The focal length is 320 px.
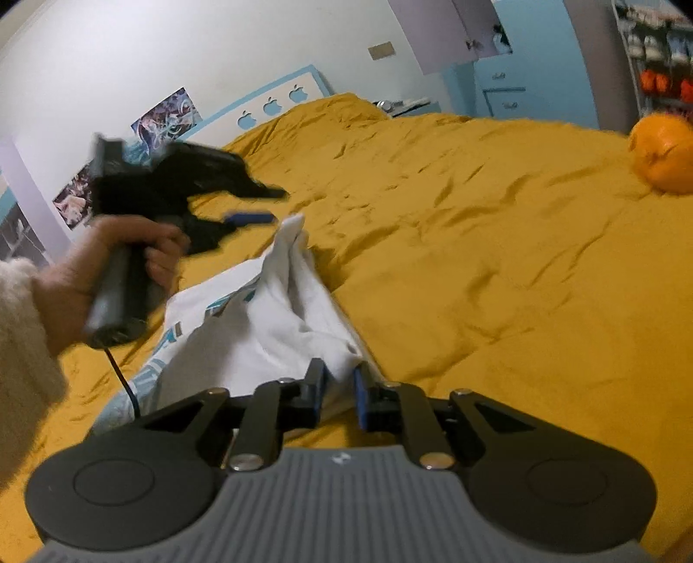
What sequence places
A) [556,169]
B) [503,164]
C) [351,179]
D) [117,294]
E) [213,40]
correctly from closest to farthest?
[117,294] < [556,169] < [503,164] < [351,179] < [213,40]

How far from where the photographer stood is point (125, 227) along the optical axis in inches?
8.18

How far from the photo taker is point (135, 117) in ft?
4.944

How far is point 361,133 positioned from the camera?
3.575 feet

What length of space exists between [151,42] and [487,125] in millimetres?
2028

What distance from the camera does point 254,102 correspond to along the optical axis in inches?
64.59

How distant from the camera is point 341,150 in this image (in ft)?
3.080

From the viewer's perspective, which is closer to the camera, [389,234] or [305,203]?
[389,234]

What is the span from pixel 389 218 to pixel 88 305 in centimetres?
33.4

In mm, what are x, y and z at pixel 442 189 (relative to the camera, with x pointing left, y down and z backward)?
(-125, -126, -383)

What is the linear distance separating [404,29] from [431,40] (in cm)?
16.3

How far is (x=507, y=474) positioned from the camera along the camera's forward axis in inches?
1.98

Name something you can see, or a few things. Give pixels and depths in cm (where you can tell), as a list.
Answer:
- yellow bedspread (454, 260)
- headboard (277, 101): 166.4 cm
- white shirt (277, 312)

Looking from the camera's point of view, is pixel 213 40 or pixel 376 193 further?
pixel 213 40

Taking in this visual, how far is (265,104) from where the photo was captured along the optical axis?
1.657m

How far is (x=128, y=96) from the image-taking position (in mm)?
1423

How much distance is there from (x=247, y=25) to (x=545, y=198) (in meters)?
2.022

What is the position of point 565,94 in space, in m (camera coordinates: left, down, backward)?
(-0.988, -0.867, -0.998)
